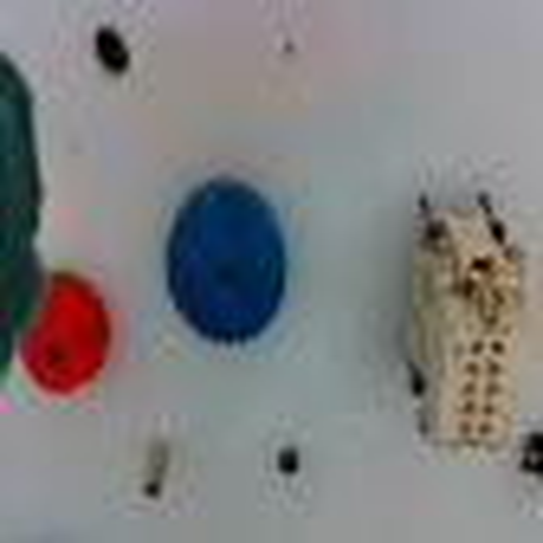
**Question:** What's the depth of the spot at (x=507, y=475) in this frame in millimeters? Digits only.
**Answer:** 329

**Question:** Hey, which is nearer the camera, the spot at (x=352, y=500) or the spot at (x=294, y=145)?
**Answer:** spot at (x=294, y=145)

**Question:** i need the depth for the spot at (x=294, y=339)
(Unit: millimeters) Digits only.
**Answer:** 325

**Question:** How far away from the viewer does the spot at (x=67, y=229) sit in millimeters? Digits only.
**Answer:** 317

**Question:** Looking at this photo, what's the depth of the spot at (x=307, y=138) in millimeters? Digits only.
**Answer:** 285

